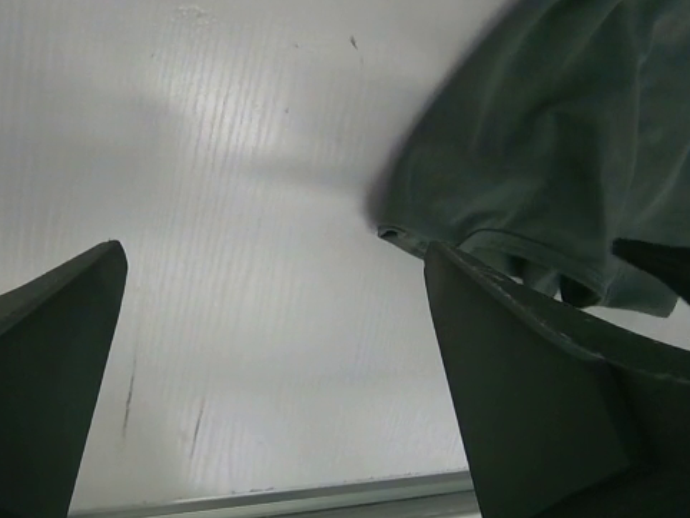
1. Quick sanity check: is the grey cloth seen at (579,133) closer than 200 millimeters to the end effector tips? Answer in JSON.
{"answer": false}
